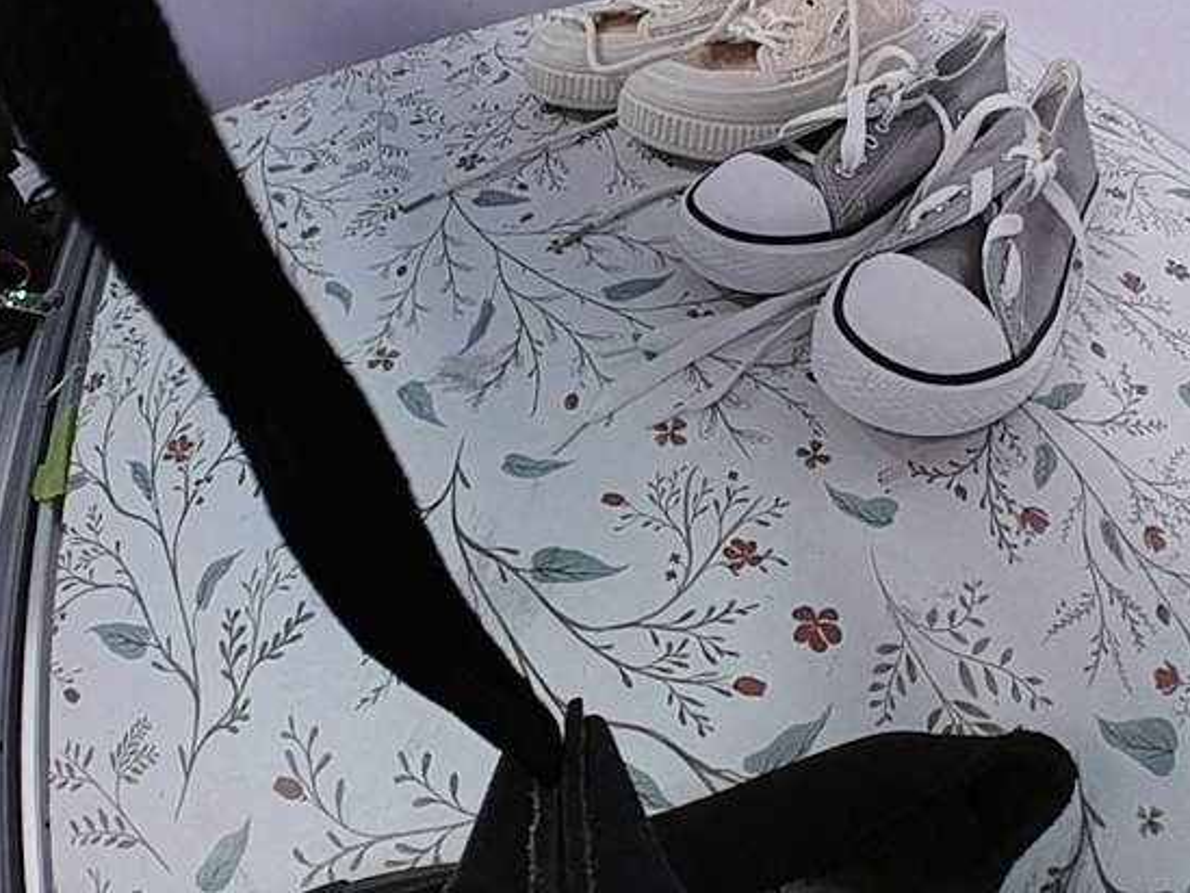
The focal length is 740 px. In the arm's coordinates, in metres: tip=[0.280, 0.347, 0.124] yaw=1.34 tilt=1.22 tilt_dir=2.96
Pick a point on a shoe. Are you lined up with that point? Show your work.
Shoe: at (787, 59)
Going straight down, the gripper lands at: (616, 849)
Offset right in the picture: about 0.126 m
Offset up in the picture: about 0.358 m
Picture right, in the arm's axes = (cos(yaw), sin(yaw)) = (cos(1.34), sin(1.34)) = (0.229, 0.973)
Picture up, in the arm's axes = (-sin(yaw), cos(yaw)) = (-0.973, 0.229)
Move = offset right * picture right + offset up * picture up = 0.126 * (0.229, 0.973) + 0.358 * (-0.973, 0.229) = (-0.319, 0.205) m
Goal = tip + move = (0.280, 0.347) + (-0.319, 0.205) = (-0.039, 0.552) m
Distance to move = sqrt((-0.319)^2 + 0.205^2) = 0.379 m
Lined up (within 0.02 m)? 0.379 >= 0.02, so no
